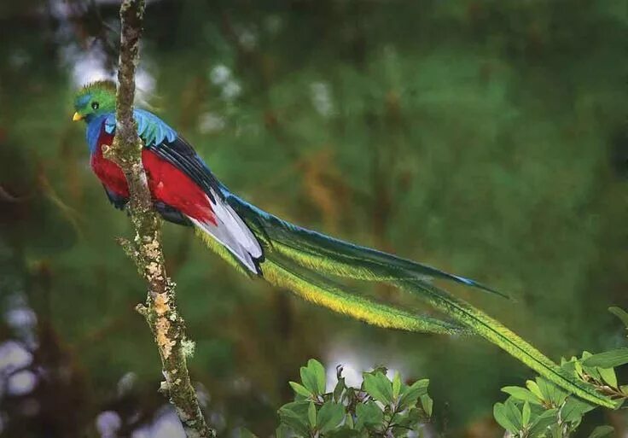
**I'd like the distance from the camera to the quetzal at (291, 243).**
1.48 meters

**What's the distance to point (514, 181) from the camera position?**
1.51 meters

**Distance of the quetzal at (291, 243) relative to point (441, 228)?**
0.23 meters

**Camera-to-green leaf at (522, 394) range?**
1.33 meters

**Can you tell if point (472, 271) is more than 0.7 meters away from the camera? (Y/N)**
Y

